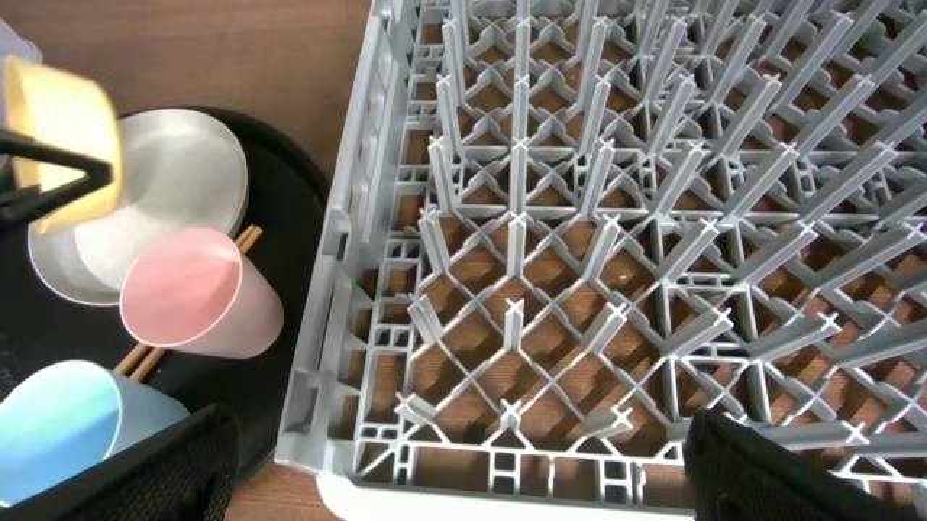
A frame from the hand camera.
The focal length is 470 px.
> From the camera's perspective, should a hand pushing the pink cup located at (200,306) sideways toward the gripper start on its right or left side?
left
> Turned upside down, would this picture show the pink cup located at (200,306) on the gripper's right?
yes
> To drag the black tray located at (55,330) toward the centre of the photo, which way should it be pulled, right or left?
right
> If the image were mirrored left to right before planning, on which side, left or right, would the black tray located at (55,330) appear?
right
